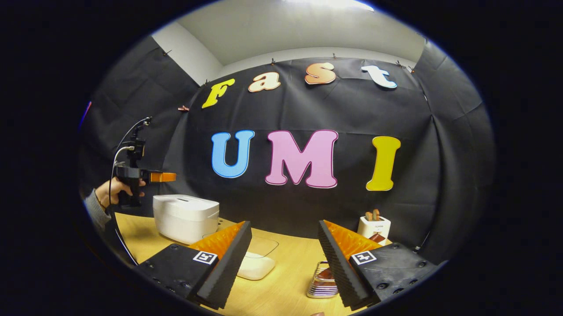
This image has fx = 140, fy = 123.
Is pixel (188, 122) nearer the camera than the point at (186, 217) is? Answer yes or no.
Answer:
No
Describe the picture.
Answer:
A fisheye view shows gripper jaws over a wooden table with a white appliance and other items, in front of a black cloth backdrop with colorful letters reading "Fast UMI".
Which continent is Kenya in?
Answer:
Africa
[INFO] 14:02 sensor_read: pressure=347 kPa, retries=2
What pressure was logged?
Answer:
347 kPa
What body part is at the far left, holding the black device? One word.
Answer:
Hand
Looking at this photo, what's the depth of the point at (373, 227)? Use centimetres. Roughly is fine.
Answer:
42
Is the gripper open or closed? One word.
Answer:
Open
